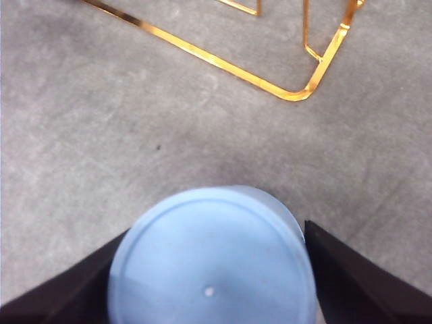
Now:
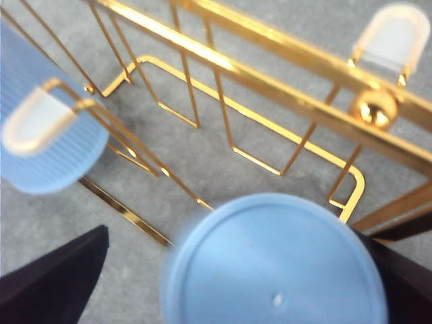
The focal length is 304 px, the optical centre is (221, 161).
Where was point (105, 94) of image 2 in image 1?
out of view
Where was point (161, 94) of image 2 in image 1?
out of view
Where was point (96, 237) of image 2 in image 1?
on the gripper
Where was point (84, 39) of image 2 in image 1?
out of view
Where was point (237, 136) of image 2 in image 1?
out of view
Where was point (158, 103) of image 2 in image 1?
out of view
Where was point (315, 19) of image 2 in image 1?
out of view
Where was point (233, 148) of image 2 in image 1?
out of view
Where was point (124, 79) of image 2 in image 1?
out of view
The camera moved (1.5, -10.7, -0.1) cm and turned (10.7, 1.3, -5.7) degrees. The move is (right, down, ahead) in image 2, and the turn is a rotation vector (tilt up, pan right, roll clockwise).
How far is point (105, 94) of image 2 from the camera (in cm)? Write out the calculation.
Same point in image 1: out of view, so can't triangulate
Estimated depth ≈ 28.5 cm
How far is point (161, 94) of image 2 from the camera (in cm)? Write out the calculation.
Same point in image 1: out of view, so can't triangulate
Estimated depth ≈ 28.0 cm
